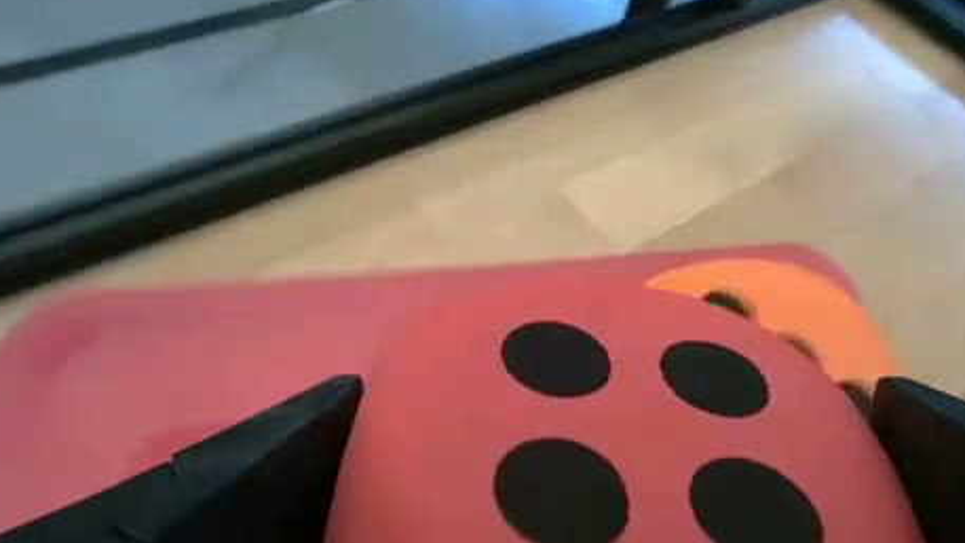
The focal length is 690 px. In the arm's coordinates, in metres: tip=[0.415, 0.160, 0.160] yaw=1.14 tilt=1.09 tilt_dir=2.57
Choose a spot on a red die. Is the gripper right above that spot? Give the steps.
Red die: at (628, 461)
Going straight down, the gripper lands at: (609, 407)
Error right in the picture: about -0.007 m, after correcting for the viewing angle (in raw pixels, the point is right of the landing spot)
Error up in the picture: about -0.021 m
Picture right, in the arm's axes = (cos(yaw), sin(yaw)) = (cos(1.14), sin(1.14)) = (0.418, 0.909)
Picture up, in the arm's axes = (-sin(yaw), cos(yaw)) = (-0.909, 0.418)
Move = error right * picture right + error up * picture up = -0.007 * (0.418, 0.909) + (-0.021) * (-0.909, 0.418) = (0.016, -0.015) m
Goal = tip + move = (0.415, 0.160) + (0.016, -0.015) = (0.431, 0.145) m
Distance to move = sqrt(0.016^2 + (-0.015)^2) = 0.022 m
Lined up (within 0.02 m)? 0.022 >= 0.02, so no
